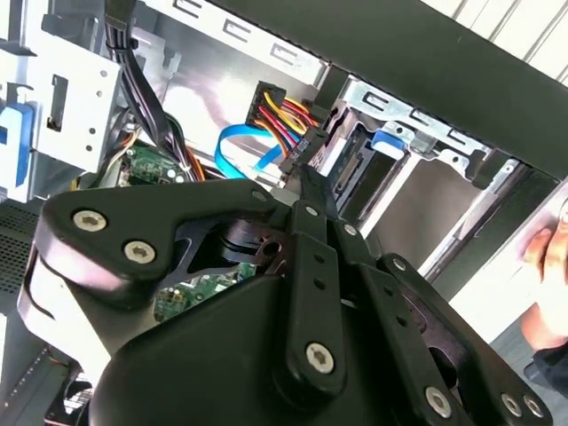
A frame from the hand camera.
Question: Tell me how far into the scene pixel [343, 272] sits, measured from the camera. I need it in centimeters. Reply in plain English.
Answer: The depth of pixel [343, 272] is 11.3 centimeters.

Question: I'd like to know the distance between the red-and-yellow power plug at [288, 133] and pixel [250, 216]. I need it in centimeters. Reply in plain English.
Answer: A string stretched from the red-and-yellow power plug at [288, 133] to pixel [250, 216] would measure 7.8 centimeters.

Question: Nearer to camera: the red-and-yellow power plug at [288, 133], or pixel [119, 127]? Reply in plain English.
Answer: The nearer to the camera, of the red-and-yellow power plug at [288, 133] and pixel [119, 127], is the red-and-yellow power plug at [288, 133].

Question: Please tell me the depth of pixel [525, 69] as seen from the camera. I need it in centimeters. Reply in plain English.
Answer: Relative to the camera, pixel [525, 69] sits at a depth of 14.9 centimeters.

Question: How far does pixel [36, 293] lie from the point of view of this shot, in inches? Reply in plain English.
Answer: The camera is separated from pixel [36, 293] by 3.0 inches.

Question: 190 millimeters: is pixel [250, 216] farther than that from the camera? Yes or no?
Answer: No.

